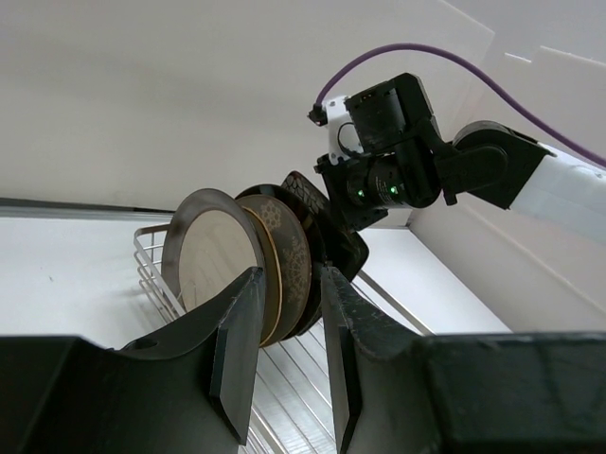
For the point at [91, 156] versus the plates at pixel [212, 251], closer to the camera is the plates at pixel [212, 251].
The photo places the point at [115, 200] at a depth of 708 mm.
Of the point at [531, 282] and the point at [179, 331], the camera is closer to the point at [179, 331].
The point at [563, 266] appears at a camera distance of 783 mm.
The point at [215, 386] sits 77 mm from the camera.
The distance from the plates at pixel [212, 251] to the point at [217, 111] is 338 mm.
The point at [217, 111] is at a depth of 691 mm.
